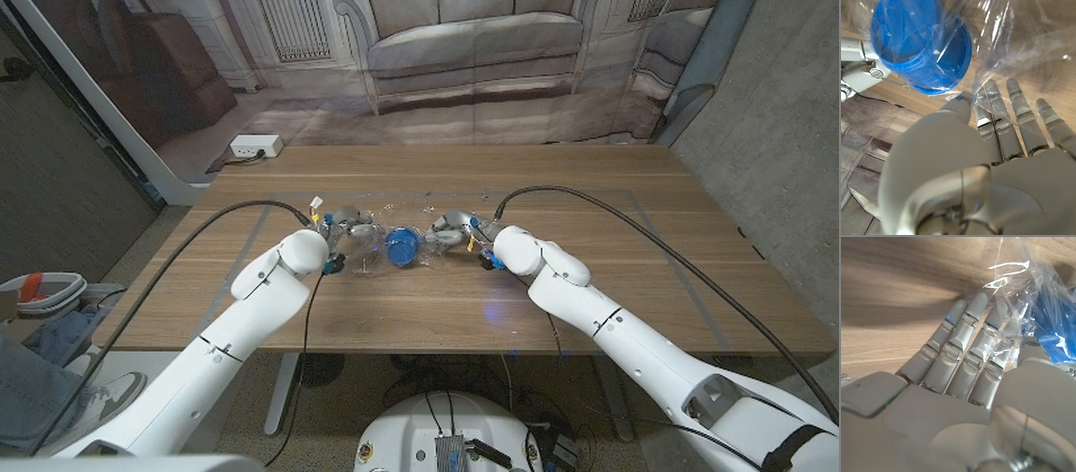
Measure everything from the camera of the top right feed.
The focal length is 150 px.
point-to-point distance pixel (894, 88)–pixel (1061, 89) (millimeters):
507
d(pixel (1058, 32), pixel (861, 100)) (millimeters):
983
sensor-to-pixel (925, 100) distance (millimeters):
503
